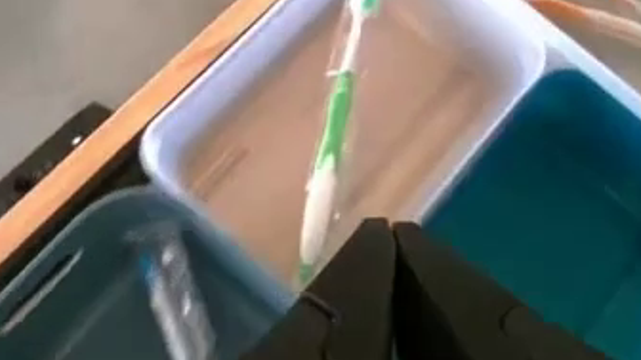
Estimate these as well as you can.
[request] More than 0.2 m between the camera and point (428, 286)? Yes or no?
[reply] No.
[request] Depth reading at point (434, 303)?
[reply] 0.076 m.
[request] How far is point (218, 319) from where the picture was taken?
[reply] 0.334 m.
[request] Let me know the depth of point (622, 220).
[reply] 0.368 m.
[request] I'd like the distance from the camera to point (84, 166).
[reply] 0.352 m.
[request] What's the distance from my viewpoint to point (203, 6)?
[reply] 1.326 m.
